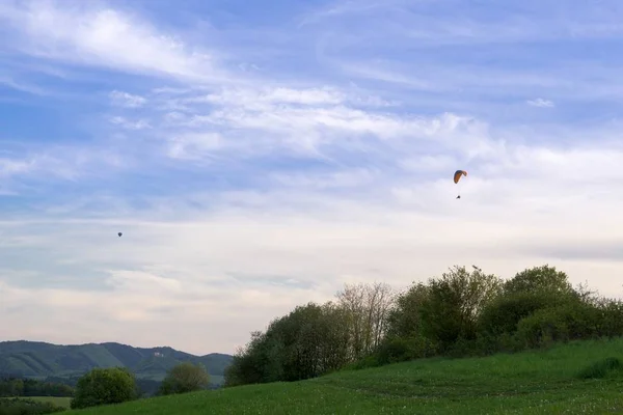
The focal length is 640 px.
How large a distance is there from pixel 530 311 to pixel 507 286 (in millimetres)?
18084

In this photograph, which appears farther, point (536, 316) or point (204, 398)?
point (536, 316)

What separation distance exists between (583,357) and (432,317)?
24604 millimetres

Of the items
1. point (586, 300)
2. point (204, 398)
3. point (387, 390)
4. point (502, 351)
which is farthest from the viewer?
point (586, 300)

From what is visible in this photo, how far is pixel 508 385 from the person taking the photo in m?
31.3

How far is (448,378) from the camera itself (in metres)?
36.3

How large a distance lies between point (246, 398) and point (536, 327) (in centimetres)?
2404

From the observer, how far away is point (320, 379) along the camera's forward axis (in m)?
48.5

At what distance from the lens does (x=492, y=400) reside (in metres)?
26.1

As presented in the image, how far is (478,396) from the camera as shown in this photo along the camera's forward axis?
28109 mm

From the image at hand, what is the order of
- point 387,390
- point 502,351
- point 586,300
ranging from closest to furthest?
1. point 387,390
2. point 502,351
3. point 586,300

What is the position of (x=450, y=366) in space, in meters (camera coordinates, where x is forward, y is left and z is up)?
(42.53, -9.24, -10.63)

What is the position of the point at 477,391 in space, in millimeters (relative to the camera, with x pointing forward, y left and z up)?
(30094, -7815, -8697)

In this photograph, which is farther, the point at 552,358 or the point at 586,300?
the point at 586,300

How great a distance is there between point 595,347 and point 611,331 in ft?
22.9

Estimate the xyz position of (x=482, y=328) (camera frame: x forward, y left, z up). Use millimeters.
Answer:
(58125, -15567, -11025)

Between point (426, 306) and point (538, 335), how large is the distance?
15969mm

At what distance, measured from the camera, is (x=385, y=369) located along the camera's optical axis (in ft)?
166

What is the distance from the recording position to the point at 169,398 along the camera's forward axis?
4700 cm

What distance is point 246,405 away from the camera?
34.4m

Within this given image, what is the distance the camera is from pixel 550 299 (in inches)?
2203

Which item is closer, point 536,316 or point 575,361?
point 575,361

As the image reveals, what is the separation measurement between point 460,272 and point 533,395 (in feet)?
119
